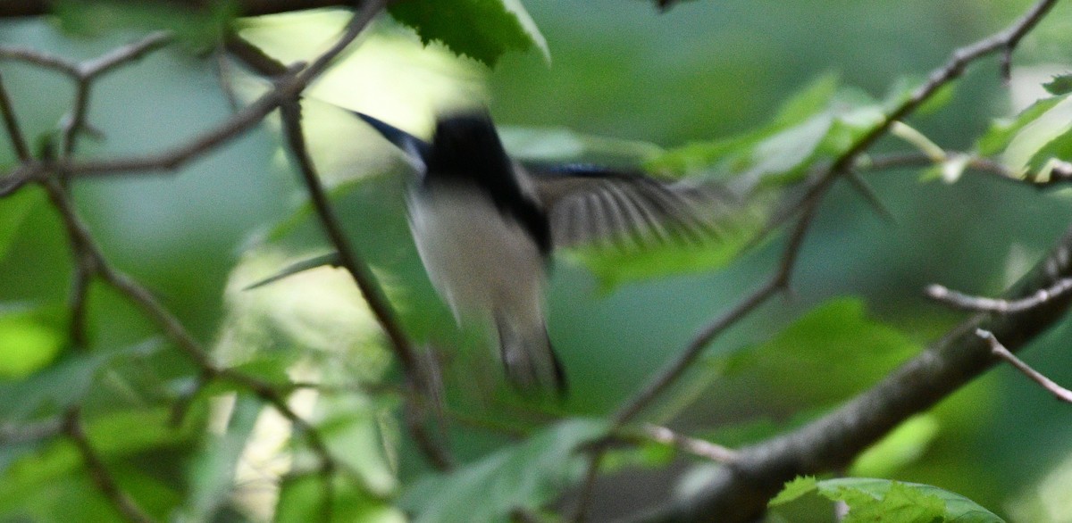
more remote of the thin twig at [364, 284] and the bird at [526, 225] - The bird.
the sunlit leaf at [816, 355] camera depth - 68.3 cm.
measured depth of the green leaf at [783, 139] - 61.9 cm.
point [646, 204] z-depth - 68.2 cm.
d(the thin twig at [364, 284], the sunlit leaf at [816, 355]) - 21.1 cm.
